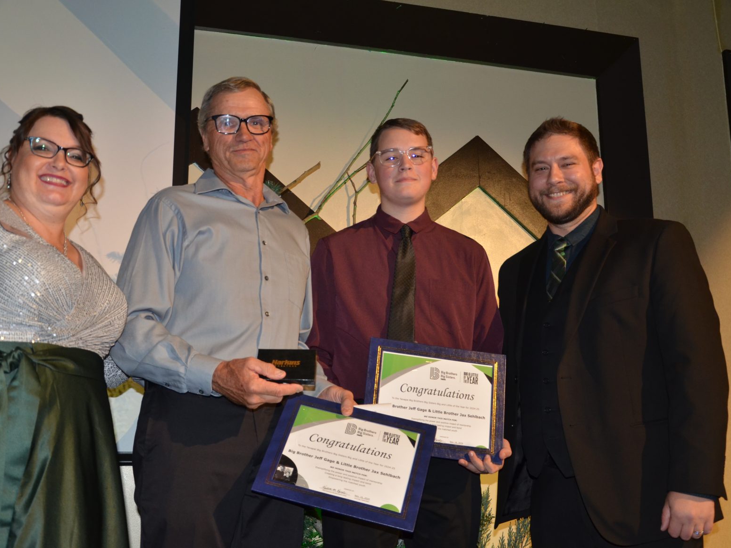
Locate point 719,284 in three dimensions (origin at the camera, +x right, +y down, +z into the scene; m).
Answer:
(1.85, 0.06, 3.54)

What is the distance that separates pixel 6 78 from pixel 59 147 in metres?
1.32

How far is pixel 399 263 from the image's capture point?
8.07 feet

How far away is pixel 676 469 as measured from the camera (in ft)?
6.70

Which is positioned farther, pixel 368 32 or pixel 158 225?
pixel 368 32

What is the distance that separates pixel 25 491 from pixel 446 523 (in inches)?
49.7

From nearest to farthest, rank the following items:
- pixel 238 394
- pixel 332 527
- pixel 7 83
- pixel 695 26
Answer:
pixel 238 394, pixel 332 527, pixel 7 83, pixel 695 26

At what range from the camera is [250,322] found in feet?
7.03

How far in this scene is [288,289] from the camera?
227 cm

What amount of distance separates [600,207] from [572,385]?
70 centimetres

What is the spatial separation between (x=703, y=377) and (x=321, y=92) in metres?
2.18

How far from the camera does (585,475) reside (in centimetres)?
210

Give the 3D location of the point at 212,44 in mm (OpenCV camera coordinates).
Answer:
(-745, -1115, 3290)

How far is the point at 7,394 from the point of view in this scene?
1725 mm

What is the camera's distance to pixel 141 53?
3.18 m

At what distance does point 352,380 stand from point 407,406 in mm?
282

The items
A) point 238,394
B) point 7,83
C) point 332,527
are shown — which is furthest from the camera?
point 7,83

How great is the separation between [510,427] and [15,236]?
1.69 m

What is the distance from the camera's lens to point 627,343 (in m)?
2.21

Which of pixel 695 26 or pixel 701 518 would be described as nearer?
pixel 701 518

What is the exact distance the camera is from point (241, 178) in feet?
7.75

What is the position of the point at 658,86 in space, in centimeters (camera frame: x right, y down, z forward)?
(163, -104, 376)
